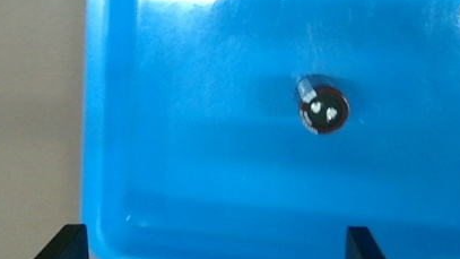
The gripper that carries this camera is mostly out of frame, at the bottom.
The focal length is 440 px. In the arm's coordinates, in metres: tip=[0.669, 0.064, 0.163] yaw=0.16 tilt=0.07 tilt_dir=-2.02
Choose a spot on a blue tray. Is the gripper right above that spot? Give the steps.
Blue tray: pixel (452, 26)
Going straight down, the gripper lands at: (239, 136)
Error right in the picture ≈ 0.152 m
Error up in the picture ≈ 0.079 m
Picture right, in the arm's axes = (cos(yaw), sin(yaw)) = (cos(0.16), sin(0.16)) = (0.987, 0.159)
Picture up, in the arm's axes = (-sin(yaw), cos(yaw)) = (-0.159, 0.987)
Move = error right * picture right + error up * picture up = 0.152 * (0.987, 0.159) + 0.079 * (-0.159, 0.987) = (0.137, 0.102) m
Target = tip + move = (0.669, 0.064) + (0.137, 0.102) = (0.806, 0.166) m
Length of the move = sqrt(0.137^2 + 0.102^2) = 0.171 m
Lined up (within 0.02 m)? 0.171 >= 0.02, so no
